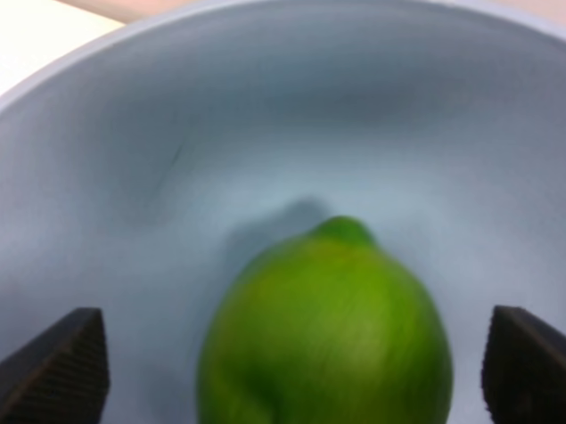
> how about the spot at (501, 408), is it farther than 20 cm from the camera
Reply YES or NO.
NO.
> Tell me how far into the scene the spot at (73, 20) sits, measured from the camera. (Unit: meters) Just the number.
0.239
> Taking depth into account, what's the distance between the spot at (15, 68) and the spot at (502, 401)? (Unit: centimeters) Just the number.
22.9
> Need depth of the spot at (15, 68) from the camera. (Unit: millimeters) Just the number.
237
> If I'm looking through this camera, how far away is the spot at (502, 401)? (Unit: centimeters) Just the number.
11.1
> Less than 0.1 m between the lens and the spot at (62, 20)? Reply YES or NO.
NO.
